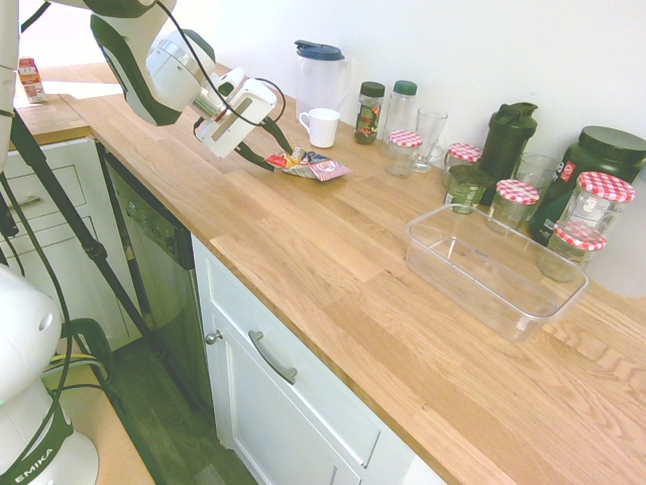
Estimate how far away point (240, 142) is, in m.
0.895
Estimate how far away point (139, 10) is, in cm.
49.4
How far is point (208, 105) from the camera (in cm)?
79.8
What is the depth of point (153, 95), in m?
0.650
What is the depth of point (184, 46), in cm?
67.5
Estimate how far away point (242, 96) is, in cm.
80.2
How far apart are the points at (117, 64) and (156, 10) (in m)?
0.108
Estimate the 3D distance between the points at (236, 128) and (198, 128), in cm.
9.6
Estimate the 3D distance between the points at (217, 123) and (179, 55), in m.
0.190
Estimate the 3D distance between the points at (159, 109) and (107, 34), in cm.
17.0
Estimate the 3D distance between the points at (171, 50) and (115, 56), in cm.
14.9
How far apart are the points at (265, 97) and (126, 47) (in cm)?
30.6
